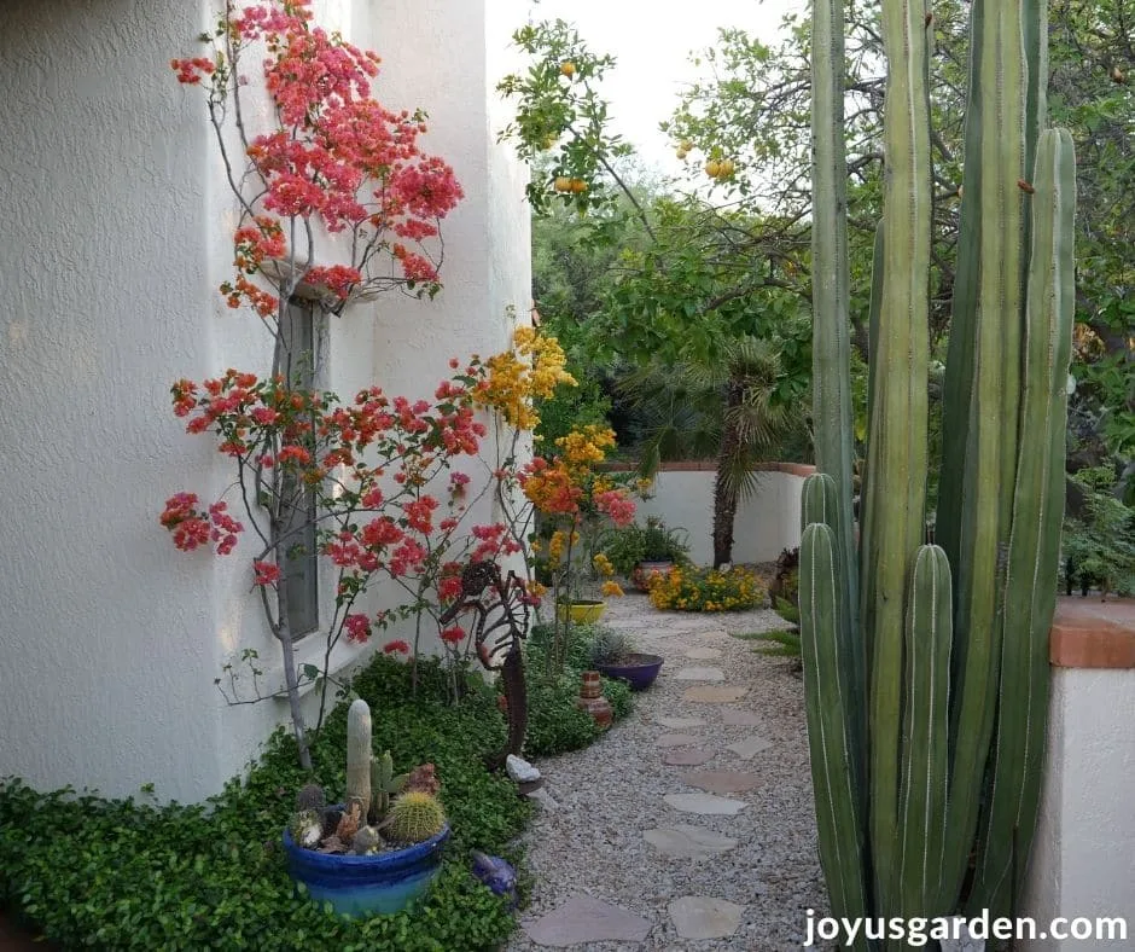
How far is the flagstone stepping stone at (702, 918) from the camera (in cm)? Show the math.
Opposite edges: (670, 918), (741, 918)
True size ≈ 26.4 cm
Apparent size = 741 − 670 = 71 px
Focal length ≈ 1070 px
Depth = focal length × true size ÷ apparent size = 1070 × 26.4 ÷ 71 = 397.9 cm
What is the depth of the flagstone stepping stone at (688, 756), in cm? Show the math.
Opposite edges: (663, 757), (714, 757)
True size ≈ 28.9 cm
Apparent size = 714 − 663 = 51 px
Depth = focal length × true size ÷ apparent size = 1070 × 28.9 ÷ 51 = 606.3 cm
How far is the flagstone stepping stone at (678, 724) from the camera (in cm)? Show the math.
Opposite edges: (657, 723), (705, 723)
True size ≈ 30.8 cm
Apparent size = 705 − 657 = 48 px
Depth = focal length × true size ÷ apparent size = 1070 × 30.8 ÷ 48 = 686.6 cm
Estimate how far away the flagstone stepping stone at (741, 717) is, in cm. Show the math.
Opposite edges: (721, 715), (761, 719)
True size ≈ 25.9 cm
Apparent size = √((761 − 721)² + (719 − 715)²) = 40 px
Depth = focal length × true size ÷ apparent size = 1070 × 25.9 ÷ 40 = 692.8 cm
